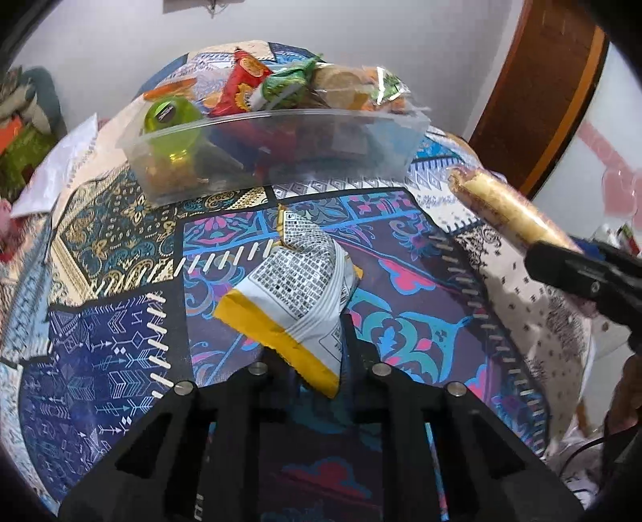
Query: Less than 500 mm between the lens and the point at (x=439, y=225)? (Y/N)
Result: Y
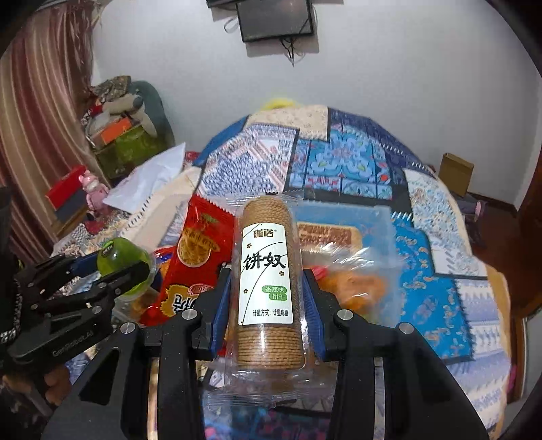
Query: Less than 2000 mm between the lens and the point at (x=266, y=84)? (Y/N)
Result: Y
